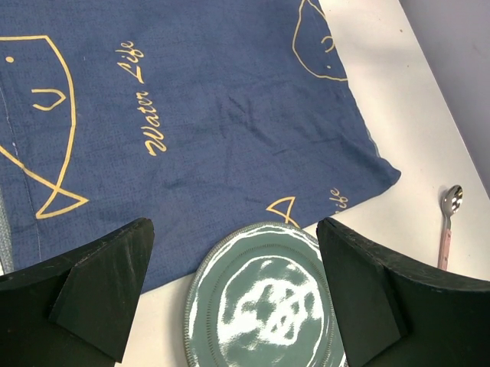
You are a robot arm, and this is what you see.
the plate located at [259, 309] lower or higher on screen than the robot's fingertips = lower
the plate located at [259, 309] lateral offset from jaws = 2.0 centimeters right
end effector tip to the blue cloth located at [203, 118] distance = 25.6 centimeters
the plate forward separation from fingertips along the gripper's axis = 2.7 centimeters
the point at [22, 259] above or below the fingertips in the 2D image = below
